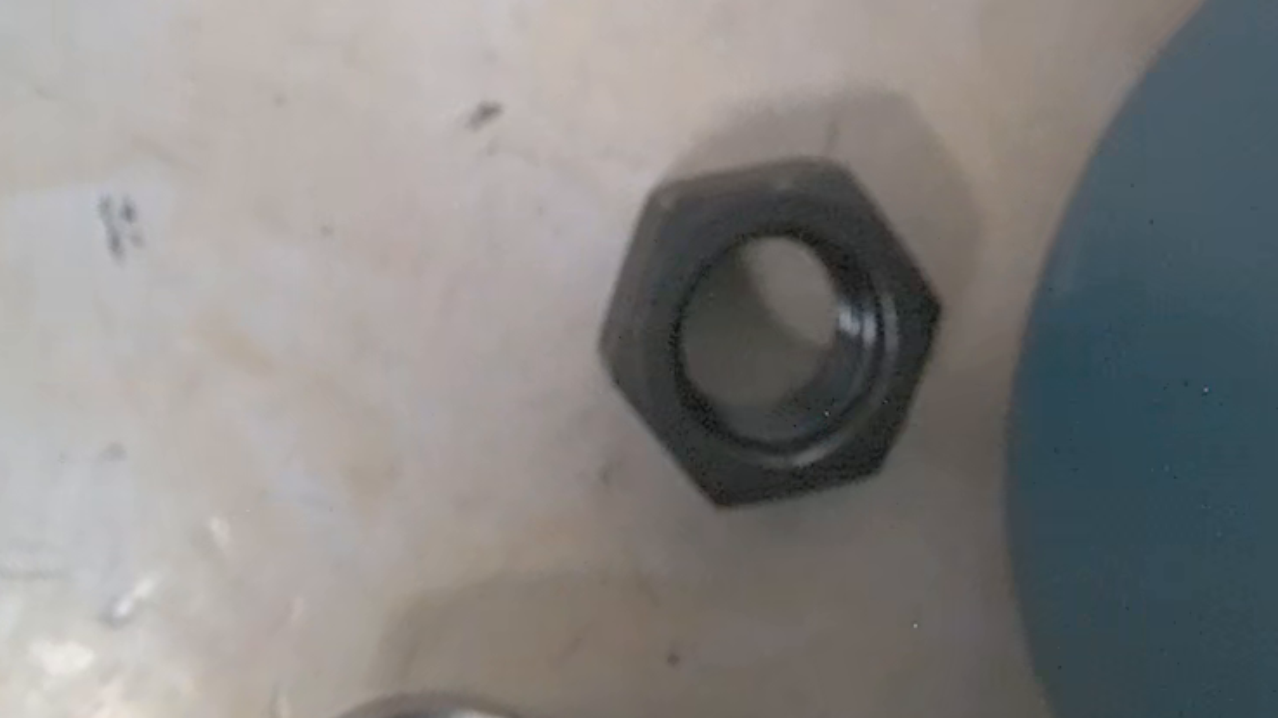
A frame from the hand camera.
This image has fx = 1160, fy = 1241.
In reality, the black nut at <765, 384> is 0.9 inches wide.
